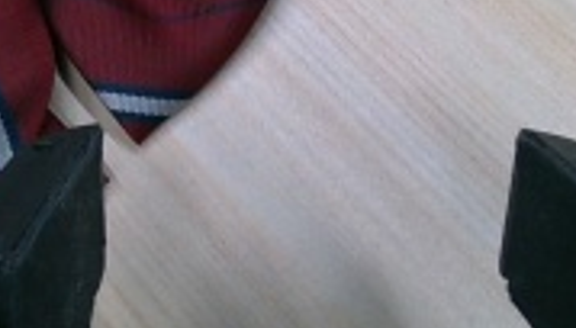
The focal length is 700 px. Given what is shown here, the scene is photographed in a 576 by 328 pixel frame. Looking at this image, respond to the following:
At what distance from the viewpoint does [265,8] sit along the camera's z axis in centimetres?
14.8

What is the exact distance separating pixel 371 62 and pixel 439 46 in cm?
1.5

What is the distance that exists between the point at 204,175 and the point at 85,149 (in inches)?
1.85

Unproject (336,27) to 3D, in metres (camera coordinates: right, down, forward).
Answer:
(0.010, -0.029, 0.149)

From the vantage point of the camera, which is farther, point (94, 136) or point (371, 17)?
point (371, 17)

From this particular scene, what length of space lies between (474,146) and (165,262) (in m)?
0.066

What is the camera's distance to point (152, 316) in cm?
12.6

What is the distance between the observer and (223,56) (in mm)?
142

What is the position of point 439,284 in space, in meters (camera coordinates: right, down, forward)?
(0.028, 0.022, 0.135)

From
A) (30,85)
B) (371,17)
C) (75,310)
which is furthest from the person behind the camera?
(371,17)

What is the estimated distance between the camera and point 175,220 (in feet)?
0.433

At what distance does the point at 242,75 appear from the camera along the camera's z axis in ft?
0.468

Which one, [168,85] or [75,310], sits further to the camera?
[168,85]

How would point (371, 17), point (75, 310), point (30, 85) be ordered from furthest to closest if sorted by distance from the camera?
point (371, 17) > point (30, 85) > point (75, 310)

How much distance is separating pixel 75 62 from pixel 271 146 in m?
0.042

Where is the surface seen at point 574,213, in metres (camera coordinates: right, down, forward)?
(0.033, 0.006, 0.084)

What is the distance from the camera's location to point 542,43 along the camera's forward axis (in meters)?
0.155

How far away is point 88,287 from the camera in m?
0.090

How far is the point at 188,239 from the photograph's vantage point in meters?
0.131

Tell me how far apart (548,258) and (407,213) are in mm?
50

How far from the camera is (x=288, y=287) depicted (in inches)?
5.17

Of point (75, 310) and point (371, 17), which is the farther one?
point (371, 17)
